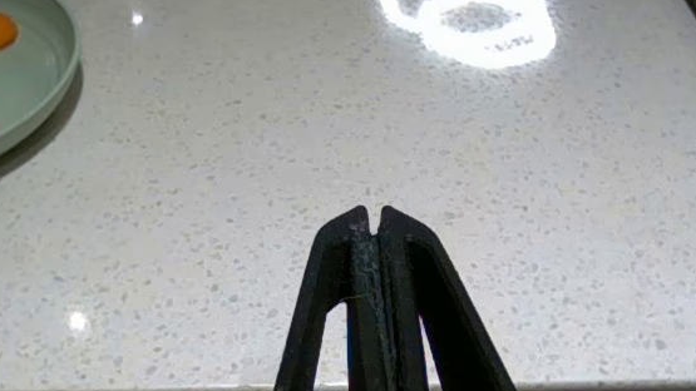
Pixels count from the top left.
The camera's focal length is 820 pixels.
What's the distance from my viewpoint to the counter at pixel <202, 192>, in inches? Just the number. 15.9
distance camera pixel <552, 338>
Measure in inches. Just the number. 13.6
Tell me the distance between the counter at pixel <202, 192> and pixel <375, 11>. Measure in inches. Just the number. 8.0
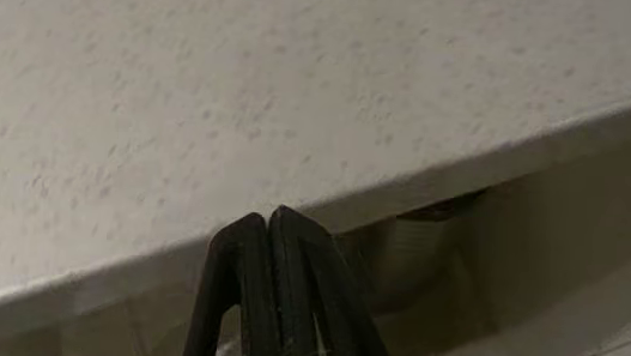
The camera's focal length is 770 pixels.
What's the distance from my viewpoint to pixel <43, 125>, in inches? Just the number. 11.7
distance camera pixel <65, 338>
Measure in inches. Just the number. 43.7
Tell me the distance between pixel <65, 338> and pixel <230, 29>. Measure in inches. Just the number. 35.6
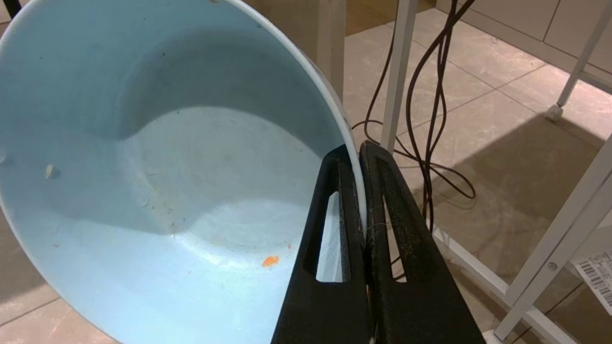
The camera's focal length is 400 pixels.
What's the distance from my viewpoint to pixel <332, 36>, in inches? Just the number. 33.0
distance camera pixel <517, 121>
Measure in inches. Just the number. 48.7
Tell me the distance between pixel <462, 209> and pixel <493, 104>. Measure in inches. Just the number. 19.7
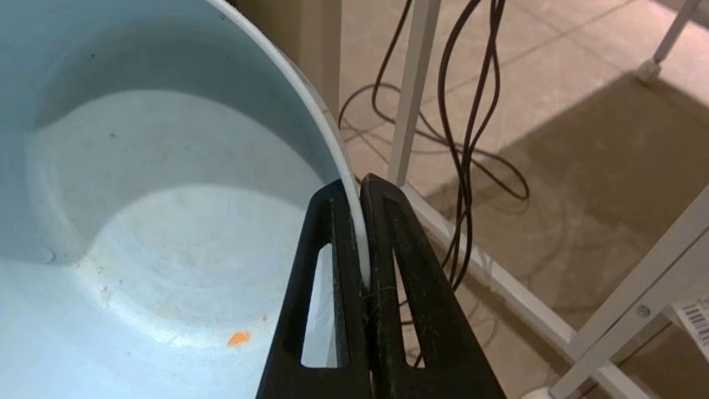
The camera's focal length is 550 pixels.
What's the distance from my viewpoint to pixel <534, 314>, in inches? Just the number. 28.2
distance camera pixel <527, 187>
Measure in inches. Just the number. 41.1
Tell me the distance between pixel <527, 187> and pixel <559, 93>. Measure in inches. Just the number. 11.6
